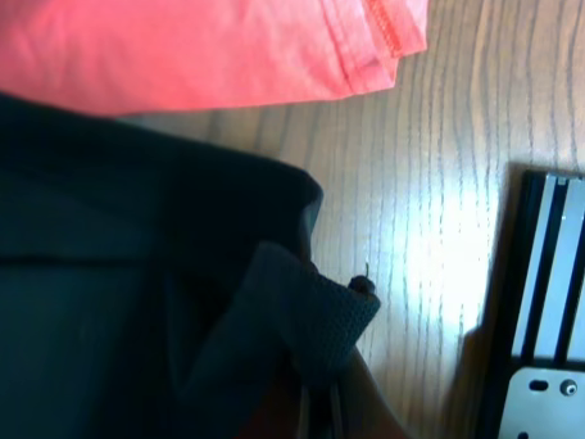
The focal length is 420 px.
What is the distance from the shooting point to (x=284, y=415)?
0.210ft

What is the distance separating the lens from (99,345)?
0.23m

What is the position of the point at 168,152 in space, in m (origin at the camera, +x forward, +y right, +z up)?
(0.211, -0.061, 0.034)

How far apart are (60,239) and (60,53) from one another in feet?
0.30

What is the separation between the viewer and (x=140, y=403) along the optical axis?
9.07 inches

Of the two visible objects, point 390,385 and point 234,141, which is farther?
point 390,385

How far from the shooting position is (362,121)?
0.711 ft

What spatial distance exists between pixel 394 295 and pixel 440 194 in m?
0.06

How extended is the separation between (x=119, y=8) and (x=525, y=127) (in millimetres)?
218

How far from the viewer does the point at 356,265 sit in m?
0.23

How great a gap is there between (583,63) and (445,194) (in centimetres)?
10.4

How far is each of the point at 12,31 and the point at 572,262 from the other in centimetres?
30.5

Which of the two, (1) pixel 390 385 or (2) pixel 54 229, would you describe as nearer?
(2) pixel 54 229

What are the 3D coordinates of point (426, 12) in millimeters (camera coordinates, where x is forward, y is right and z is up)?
(209, 69, 107)

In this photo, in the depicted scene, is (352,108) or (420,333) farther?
(420,333)

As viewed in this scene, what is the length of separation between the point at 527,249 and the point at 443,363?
82mm

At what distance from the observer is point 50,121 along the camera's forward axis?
0.682 feet

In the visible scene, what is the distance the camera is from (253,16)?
0.20 metres

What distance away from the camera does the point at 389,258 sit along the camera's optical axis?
22.9 centimetres

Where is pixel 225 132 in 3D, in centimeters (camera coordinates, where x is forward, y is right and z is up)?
(21.6, -3.4, 4.5)

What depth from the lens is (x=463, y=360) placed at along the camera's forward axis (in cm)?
24.0
